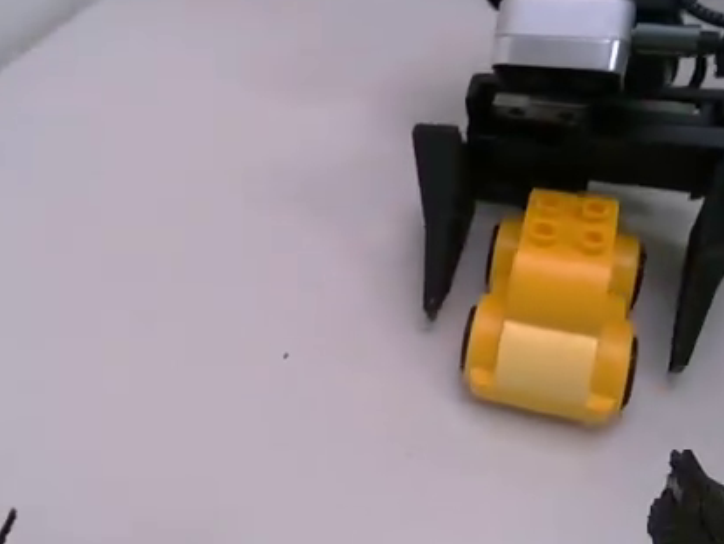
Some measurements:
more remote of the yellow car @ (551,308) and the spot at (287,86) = The spot at (287,86).
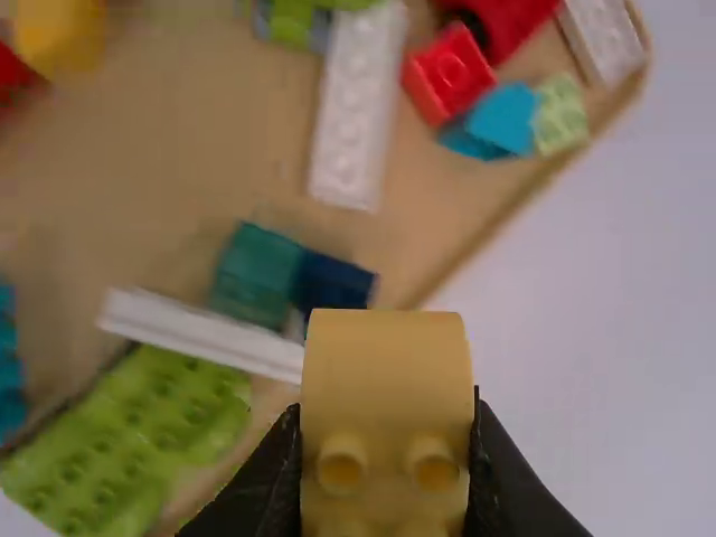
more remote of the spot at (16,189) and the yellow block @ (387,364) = The spot at (16,189).
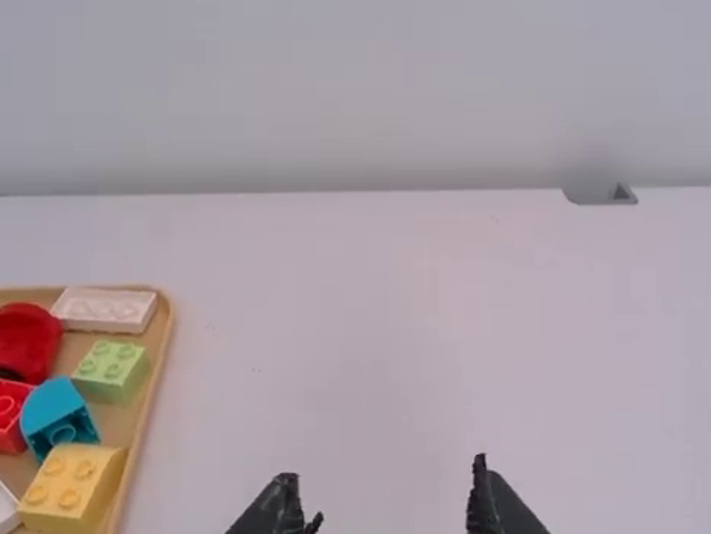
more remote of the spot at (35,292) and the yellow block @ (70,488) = The spot at (35,292).
